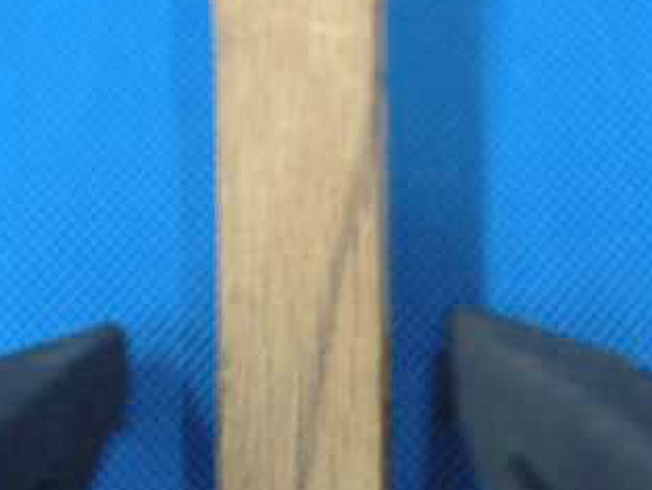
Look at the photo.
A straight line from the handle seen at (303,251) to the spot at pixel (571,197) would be four centimetres long.
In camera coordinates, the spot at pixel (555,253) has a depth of sixteen centimetres.
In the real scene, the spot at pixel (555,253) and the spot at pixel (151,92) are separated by five centimetres, point to point.
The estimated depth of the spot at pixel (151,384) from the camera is fifteen centimetres.
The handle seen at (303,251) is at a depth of thirteen centimetres.
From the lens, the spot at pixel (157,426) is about fifteen centimetres away.
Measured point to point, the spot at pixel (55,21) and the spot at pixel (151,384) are five centimetres apart.
